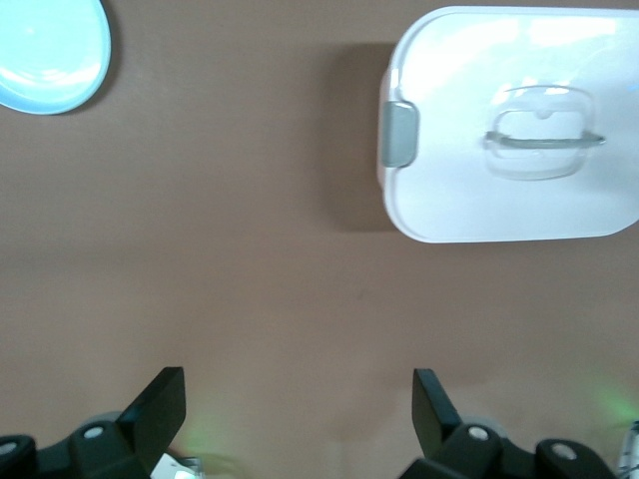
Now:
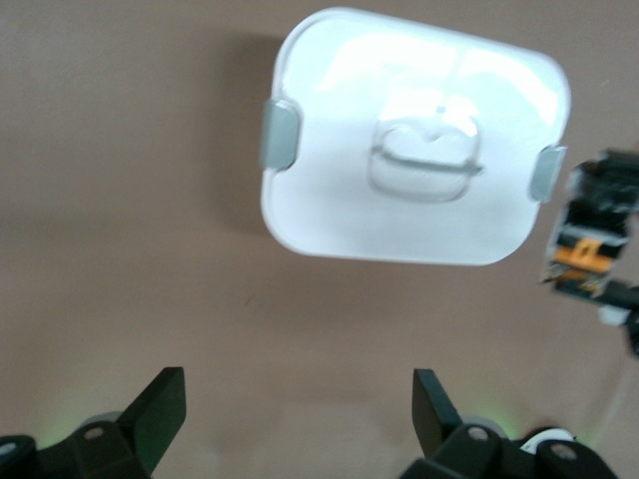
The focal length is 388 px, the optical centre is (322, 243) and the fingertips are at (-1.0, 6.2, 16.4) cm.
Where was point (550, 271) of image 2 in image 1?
out of view
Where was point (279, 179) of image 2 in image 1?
[401, 175]
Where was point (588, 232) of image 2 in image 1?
out of view
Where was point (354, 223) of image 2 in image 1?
[476, 208]
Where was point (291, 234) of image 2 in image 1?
[415, 227]
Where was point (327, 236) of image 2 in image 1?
[450, 224]
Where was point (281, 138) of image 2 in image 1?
[402, 136]
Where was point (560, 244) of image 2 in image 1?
out of view
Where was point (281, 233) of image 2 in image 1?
[405, 227]
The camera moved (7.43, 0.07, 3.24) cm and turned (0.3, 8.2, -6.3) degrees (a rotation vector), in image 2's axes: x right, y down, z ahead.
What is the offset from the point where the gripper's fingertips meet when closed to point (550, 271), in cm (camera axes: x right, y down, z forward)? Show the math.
In image 1: out of view, so can't triangulate
Depth ≈ 18.1 cm
Right of the camera = (x - centre x) × depth / focal length = (550 - 322) × 18.1 / 388 = 10.6 cm
Down from the camera = (y - centre y) × depth / focal length = (271 - 243) × 18.1 / 388 = 1.3 cm
From the fingertips = (right, down, depth) - fingertips = (10.6, 1.3, 18.1) - (-1.0, 6.2, 16.4) = (11.6, -4.9, 1.7) cm
Between the fingers? no
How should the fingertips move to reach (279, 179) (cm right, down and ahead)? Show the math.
In image 1: (401, 175)
Lens distortion: small
Corrected for the turn = (401, 175) rotated by (-0.3, -8.2, 6.3) degrees = (351, 184)
Shift in x = 351 - 279 = 72 px
Pixels from centre = 351 - 322 = 29 px
Depth = (focal length × move right - pixels from centre × move ahead) / shift = (388 × 7.43 - 29 × 3.24) / 72 = (2882.84 - 93.96) / 72 = 2788.88 / 72 = 38.7 cm
Right of the camera = (x - centre x) × depth / focal length = (279 - 322) × 38.7 / 388 = -4.3 cm
Down from the camera = (y - centre y) × depth / focal length = (179 - 243) × 38.7 / 388 = -6.4 cm
From the fingertips = (right, down, depth) - fingertips = (-4.3, -6.4, 38.7) - (-1.0, 6.2, 16.4) = (-3.3, -12.6, 22.3) cm
Between the fingers? no
